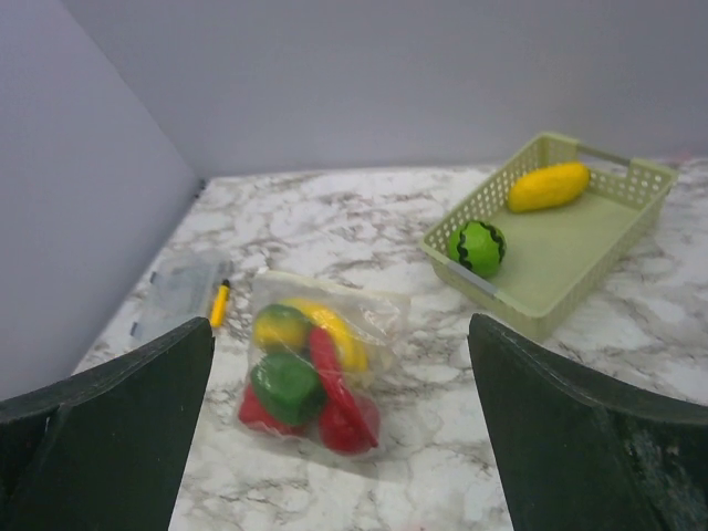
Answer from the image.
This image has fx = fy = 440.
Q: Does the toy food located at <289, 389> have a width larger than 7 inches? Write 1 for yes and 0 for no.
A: 0
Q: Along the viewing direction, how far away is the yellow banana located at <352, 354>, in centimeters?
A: Approximately 53.6 centimeters.
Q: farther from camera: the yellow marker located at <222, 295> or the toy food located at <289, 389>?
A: It's the yellow marker.
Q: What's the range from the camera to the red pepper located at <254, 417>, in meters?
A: Close to 0.545 meters.
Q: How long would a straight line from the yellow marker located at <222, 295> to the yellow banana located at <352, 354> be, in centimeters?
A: My estimate is 35.2 centimeters.
